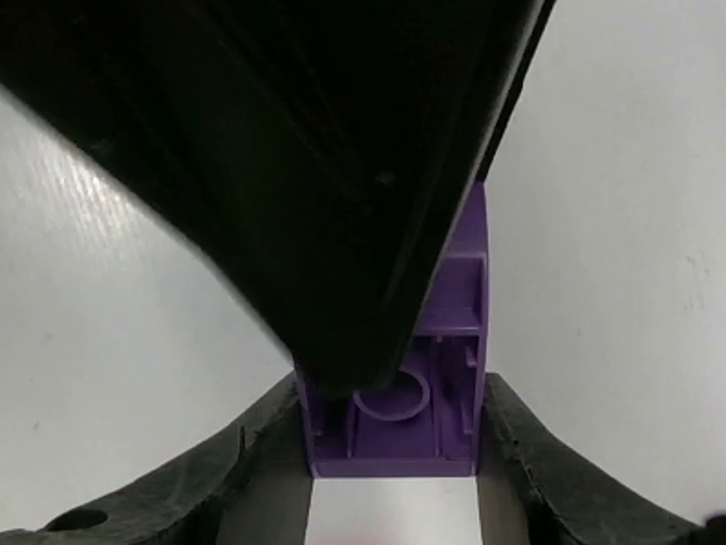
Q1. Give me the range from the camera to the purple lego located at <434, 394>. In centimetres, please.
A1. 12.9 centimetres, roughly.

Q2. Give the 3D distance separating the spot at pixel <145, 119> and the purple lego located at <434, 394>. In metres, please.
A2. Around 0.072 metres.

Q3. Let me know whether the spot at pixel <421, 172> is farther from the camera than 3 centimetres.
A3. Yes

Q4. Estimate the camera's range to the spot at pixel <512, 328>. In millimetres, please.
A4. Depth: 331 millimetres.

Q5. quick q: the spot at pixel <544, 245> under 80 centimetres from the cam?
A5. Yes

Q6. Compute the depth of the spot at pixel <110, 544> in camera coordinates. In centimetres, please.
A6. 6.5 centimetres.

